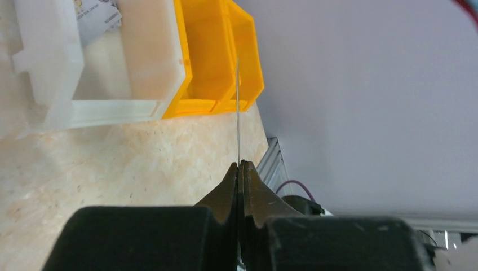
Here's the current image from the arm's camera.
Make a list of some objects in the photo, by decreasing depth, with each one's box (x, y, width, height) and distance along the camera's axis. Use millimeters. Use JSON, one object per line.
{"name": "yellow plastic bin", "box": [163, 0, 101, 118], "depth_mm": 373}
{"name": "white plastic bin", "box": [12, 0, 173, 133], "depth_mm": 289}

